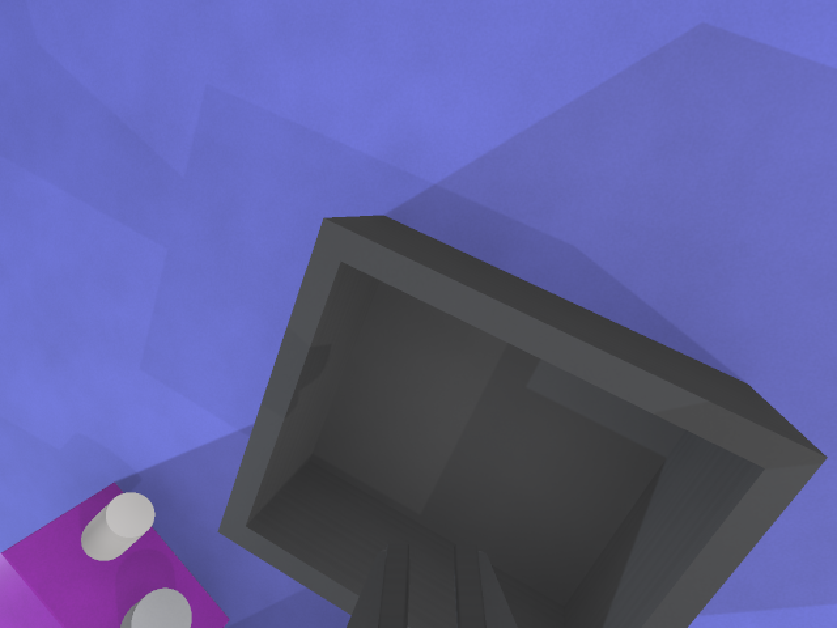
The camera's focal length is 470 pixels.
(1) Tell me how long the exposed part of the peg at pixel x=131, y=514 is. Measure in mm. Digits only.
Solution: 21
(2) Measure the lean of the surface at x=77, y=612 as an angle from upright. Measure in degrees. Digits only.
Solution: 0
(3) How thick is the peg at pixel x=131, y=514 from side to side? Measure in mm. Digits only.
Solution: 19
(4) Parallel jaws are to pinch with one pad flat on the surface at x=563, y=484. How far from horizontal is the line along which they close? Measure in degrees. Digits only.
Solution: 90
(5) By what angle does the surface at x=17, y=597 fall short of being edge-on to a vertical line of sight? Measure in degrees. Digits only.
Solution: 90
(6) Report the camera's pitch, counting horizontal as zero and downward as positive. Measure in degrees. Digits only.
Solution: 70
